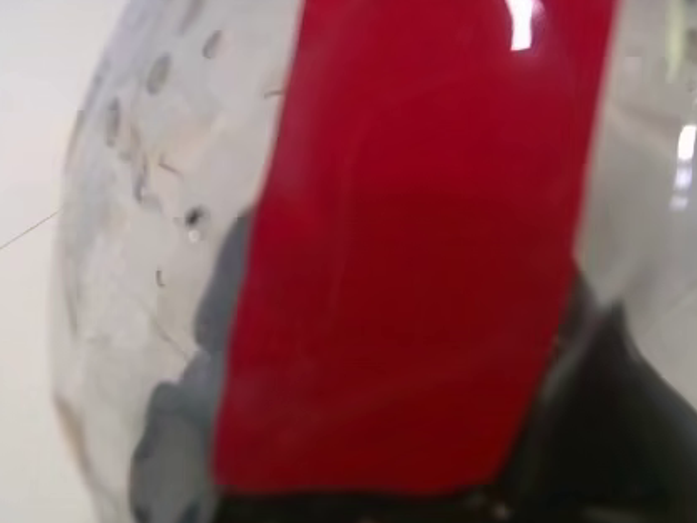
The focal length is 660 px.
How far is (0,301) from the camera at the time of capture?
275mm

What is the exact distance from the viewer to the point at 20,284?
0.283m

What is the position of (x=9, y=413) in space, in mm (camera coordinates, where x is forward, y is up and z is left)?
(232, -54, 119)

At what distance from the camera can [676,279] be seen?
176mm

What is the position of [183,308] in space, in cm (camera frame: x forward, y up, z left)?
(17.3, -1.2, 4.3)

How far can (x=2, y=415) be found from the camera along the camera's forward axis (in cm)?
23.2

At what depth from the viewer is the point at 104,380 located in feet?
0.610

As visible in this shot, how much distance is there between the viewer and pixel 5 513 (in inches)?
8.03

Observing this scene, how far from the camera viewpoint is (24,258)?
29.6 cm

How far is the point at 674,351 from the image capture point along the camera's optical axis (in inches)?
6.60

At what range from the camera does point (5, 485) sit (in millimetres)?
211
